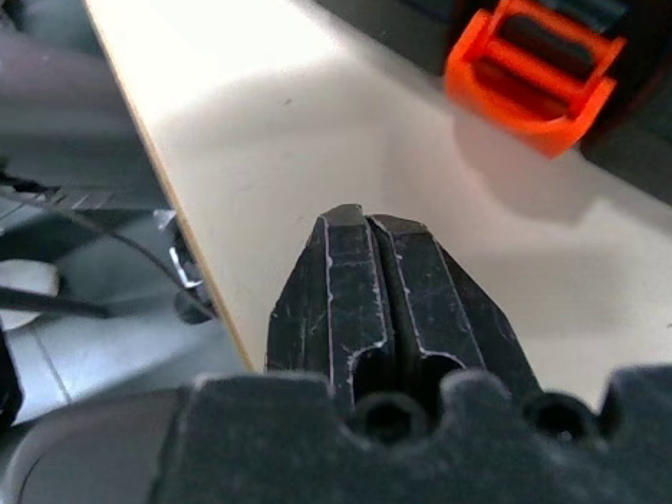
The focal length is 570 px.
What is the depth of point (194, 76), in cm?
15.3
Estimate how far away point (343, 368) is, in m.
0.06
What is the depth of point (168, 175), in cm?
14.5
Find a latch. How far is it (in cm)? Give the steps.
Position in the image: (534, 78)
Edges: (465, 27), (601, 107)
Size in pixels = √((601 − 465)² + (107 − 27)²) = 158 px
Actual size ≈ 2.9 cm
Distance = focal length × actual size ÷ size in pixels = 570 × 2.9 ÷ 158 = 10.5 cm
